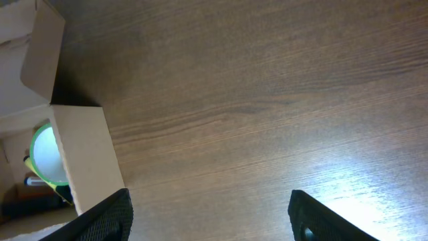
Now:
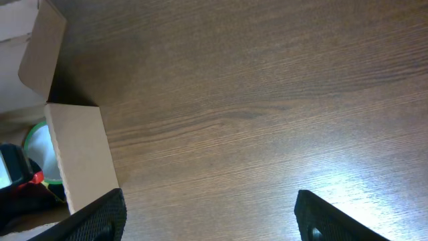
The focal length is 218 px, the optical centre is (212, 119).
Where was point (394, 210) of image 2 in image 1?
[400, 204]
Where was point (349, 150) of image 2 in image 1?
[354, 145]
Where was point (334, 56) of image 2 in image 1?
[338, 49]
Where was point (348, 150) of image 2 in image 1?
[352, 144]
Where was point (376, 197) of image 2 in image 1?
[382, 191]
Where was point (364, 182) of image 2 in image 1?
[369, 176]
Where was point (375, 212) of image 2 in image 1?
[380, 206]
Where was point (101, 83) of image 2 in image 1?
[103, 80]
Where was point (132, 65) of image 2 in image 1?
[134, 61]
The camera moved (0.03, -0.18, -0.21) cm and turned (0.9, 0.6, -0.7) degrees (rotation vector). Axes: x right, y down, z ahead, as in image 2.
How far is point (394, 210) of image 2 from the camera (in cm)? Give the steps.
Same point in image 1: (400, 204)
Lens distortion: small
Corrected for the turn = (400, 204) rotated by (-0.9, -0.6, 0.7) degrees = (396, 209)
Shift in x = 396 - 394 = 2 px, too small to triangulate
Depth ~ 30.9 cm
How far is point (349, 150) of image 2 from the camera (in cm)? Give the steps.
Same point in image 1: (354, 145)
Lens distortion: small
Corrected for the turn = (354, 145) rotated by (-0.9, -0.6, 0.7) degrees = (351, 150)
Shift in x = 351 - 349 = 2 px, too small to triangulate
Depth ~ 31.2 cm
